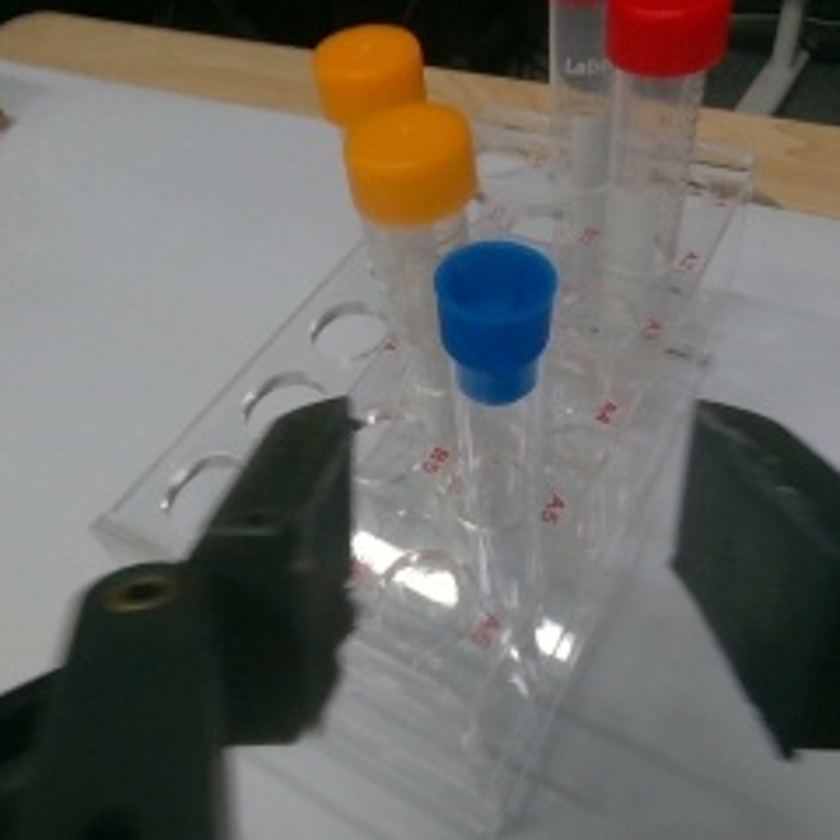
**Ignoring left and right, is the blue cap located at [491, 278] up or down from the orange-capped tube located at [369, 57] in the picture?**
down

**Check this for me: is the blue cap located at [491, 278] narrower than 3.2 cm? Yes or no?**
yes

